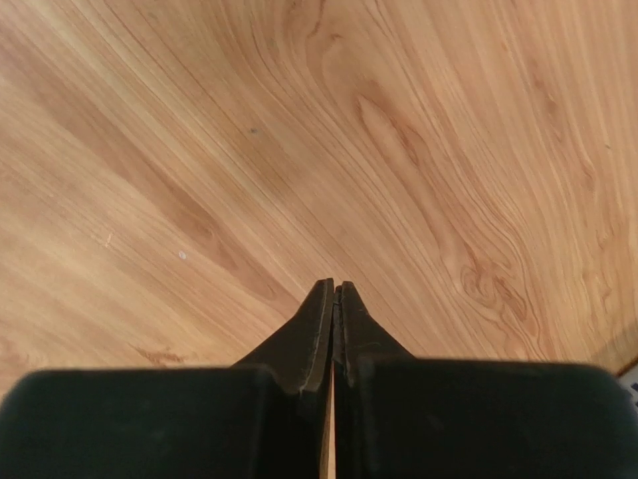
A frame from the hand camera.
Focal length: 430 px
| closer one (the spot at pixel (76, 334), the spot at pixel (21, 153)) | spot at pixel (21, 153) |
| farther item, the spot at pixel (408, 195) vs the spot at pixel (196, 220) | spot at pixel (408, 195) |
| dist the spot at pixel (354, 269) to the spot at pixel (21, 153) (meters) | 0.155 |
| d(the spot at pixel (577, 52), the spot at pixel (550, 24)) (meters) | 0.025 |
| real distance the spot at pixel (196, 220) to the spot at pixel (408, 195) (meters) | 0.105 |
